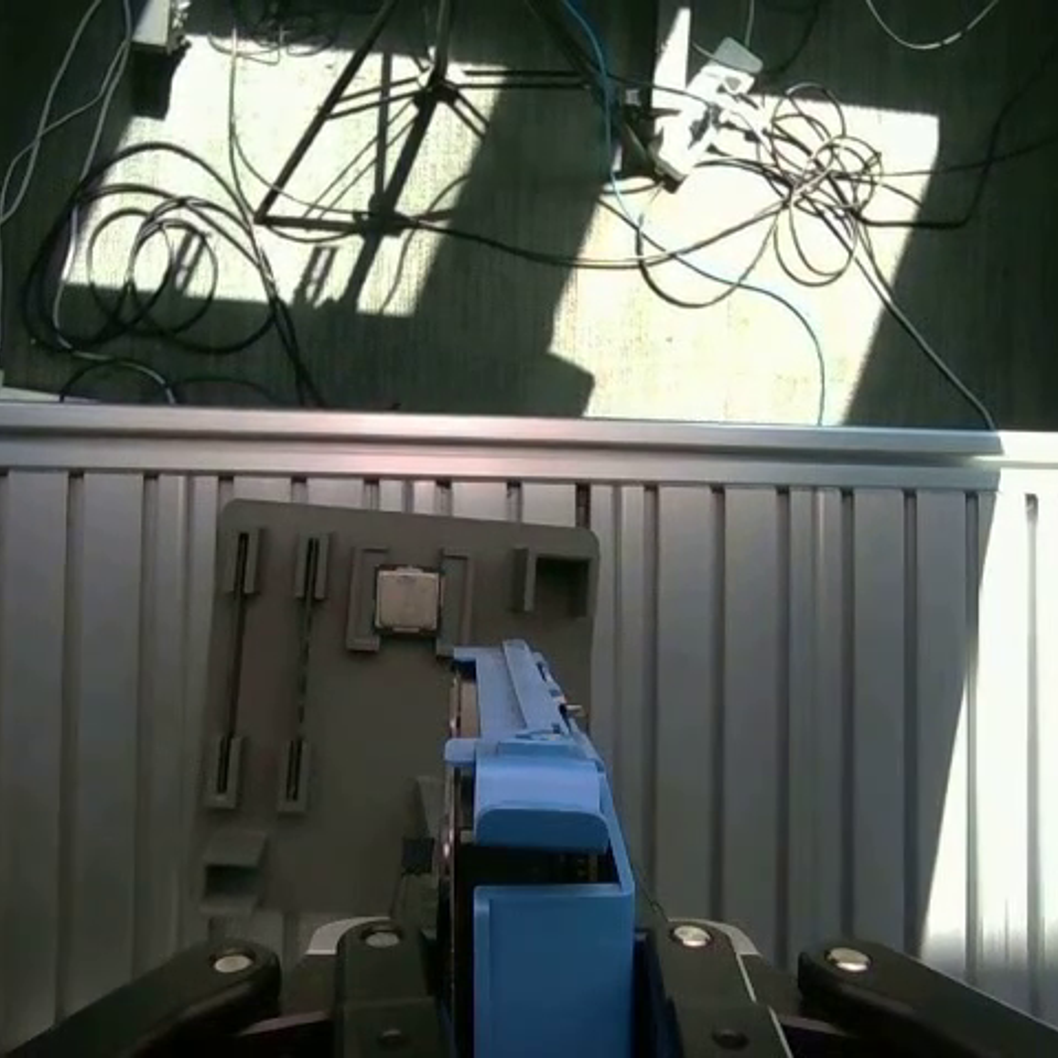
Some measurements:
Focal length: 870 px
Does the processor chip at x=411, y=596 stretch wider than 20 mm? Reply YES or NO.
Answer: YES
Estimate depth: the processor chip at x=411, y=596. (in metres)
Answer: Roughly 0.466 m from the viewpoint.
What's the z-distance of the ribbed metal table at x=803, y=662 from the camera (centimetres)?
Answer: It's roughly 51.0 cm from the lens.
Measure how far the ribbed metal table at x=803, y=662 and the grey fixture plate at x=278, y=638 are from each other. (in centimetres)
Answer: Around 30.2 cm.
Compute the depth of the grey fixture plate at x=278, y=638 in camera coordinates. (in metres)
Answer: It's about 0.466 m away.
